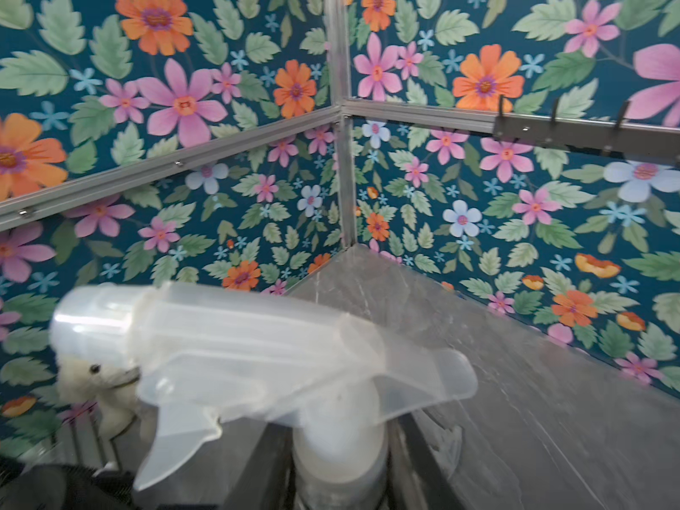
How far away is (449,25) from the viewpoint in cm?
50.5

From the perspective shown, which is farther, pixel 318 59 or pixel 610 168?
pixel 318 59

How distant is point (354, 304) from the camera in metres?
0.72

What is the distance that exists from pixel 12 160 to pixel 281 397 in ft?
1.75

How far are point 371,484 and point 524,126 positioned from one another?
21.91 inches

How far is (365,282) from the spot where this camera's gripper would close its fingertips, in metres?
0.68

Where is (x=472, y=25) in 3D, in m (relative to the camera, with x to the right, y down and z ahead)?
(0.222, -0.361, 0.481)

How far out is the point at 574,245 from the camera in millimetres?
531

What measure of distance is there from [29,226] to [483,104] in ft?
2.49

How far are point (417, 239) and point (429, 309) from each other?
18.2 cm

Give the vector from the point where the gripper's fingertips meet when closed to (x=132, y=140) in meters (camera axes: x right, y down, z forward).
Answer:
(-0.335, -0.223, 0.353)

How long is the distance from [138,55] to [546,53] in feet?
2.02

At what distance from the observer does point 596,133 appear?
1.363 ft

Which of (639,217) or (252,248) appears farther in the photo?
(252,248)

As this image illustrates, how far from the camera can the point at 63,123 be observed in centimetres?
38.6

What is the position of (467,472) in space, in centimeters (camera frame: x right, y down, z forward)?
(19.2, 30.6, 44.5)

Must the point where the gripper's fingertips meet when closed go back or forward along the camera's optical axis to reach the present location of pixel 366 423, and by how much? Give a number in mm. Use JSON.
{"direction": "back", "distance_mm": 20}

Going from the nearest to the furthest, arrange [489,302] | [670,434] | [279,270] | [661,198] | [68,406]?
[661,198] → [670,434] → [68,406] → [489,302] → [279,270]

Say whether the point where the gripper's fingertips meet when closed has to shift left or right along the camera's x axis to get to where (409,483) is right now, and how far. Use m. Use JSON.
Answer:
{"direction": "right", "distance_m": 0.018}

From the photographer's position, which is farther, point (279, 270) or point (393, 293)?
point (279, 270)

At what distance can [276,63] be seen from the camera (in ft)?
1.90

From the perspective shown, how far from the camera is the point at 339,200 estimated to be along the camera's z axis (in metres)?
0.88

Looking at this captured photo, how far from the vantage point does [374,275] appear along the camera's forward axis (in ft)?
2.60

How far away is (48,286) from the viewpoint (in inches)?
17.56

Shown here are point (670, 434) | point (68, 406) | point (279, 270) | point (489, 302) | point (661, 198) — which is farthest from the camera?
point (279, 270)

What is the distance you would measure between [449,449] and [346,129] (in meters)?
0.70

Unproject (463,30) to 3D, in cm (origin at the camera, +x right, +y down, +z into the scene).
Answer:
(21.3, -36.2, 49.3)
